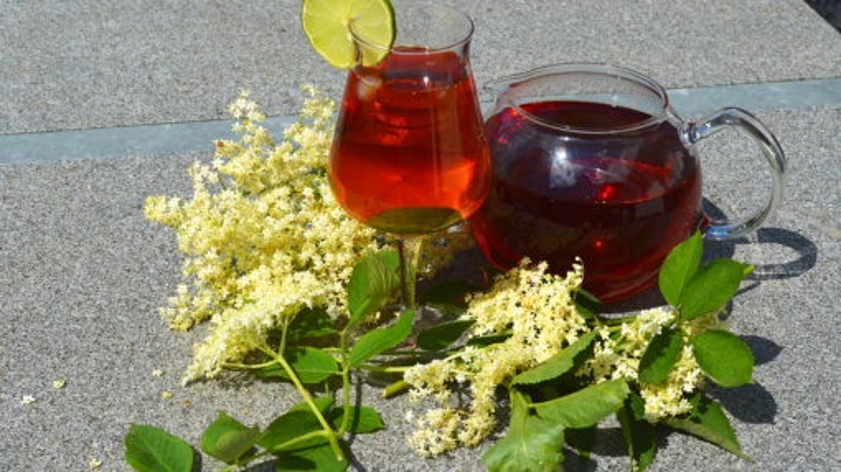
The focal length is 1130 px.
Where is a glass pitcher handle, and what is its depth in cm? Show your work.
Pixel: (765, 149)
Endpoints: (737, 109), (749, 233)
Apparent size = √((749 − 737)² + (233 − 109)²) = 125 px
Actual size ≈ 7.4 cm
Distance = focal length × actual size ÷ apparent size = 1130 × 7.4 ÷ 125 = 66.9 cm
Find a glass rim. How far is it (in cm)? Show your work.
Pixel: (591, 71)
Endpoints: (485, 84), (668, 101)
Apparent size = √((668 − 485)² + (101 − 84)²) = 184 px
Actual size ≈ 11.7 cm
Distance = focal length × actual size ÷ apparent size = 1130 × 11.7 ÷ 184 = 71.9 cm
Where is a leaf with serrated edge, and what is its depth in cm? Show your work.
Pixel: (586, 405)
Endpoints: (541, 416), (629, 391)
Apparent size = √((629 − 541)² + (416 − 391)²) = 91 px
Actual size ≈ 4.7 cm
Distance = focal length × actual size ÷ apparent size = 1130 × 4.7 ÷ 91 = 58.4 cm
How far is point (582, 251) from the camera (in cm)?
66.5
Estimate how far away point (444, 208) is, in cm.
62.4
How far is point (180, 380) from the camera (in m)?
0.656
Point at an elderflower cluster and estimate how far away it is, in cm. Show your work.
Pixel: (267, 235)
Endpoints: (185, 380), (333, 103)
Apparent size = √((333 − 185)² + (380 − 103)²) = 314 px
Actual size ≈ 19.1 cm
Distance = focal length × actual size ÷ apparent size = 1130 × 19.1 ÷ 314 = 68.7 cm
